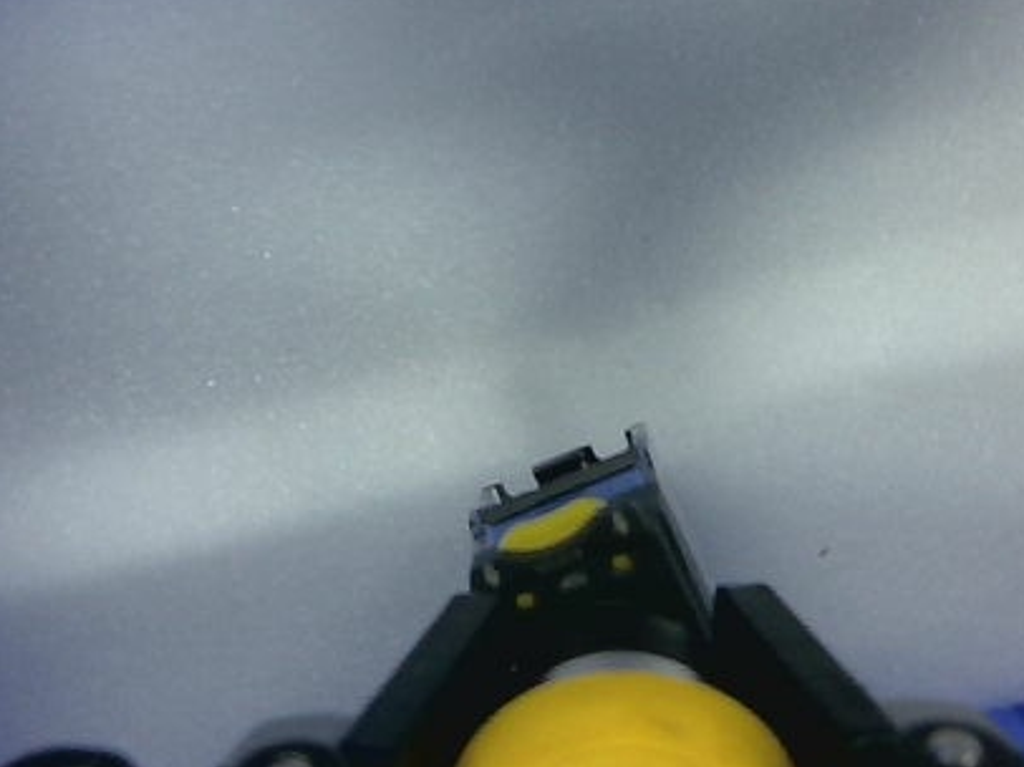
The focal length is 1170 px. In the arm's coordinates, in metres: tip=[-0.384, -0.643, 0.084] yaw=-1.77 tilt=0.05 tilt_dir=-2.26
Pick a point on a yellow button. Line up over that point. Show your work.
Yellow button: pixel (606, 750)
Going straight down, the gripper lands at: (574, 513)
Offset right in the image ≈ -0.005 m (as if seen from straight overhead; perspective puts the point's pixel right of the landing spot)
Offset up in the image ≈ 0.013 m (as if seen from straight overhead; perspective puts the point's pixel below the landing spot)
Image right, in the arm's axes = (cos(yaw), sin(yaw)) = (cos(-1.77), sin(-1.77)) = (-0.198, -0.980)
Image up, in the arm's axes = (-sin(yaw), cos(yaw)) = (0.980, -0.198)
Move = offset right × image right + offset up × image up = -0.005 × (-0.198, -0.980) + 0.013 × (0.980, -0.198) = (0.014, 0.002) m
Goal = tip + move = (-0.384, -0.643) + (0.014, 0.002) = (-0.370, -0.641) m
Distance to move = √(0.014² + 0.002²) = 0.014 m
Lined up before moving (within 0.02 m)? 0.014 < 0.02, so yes
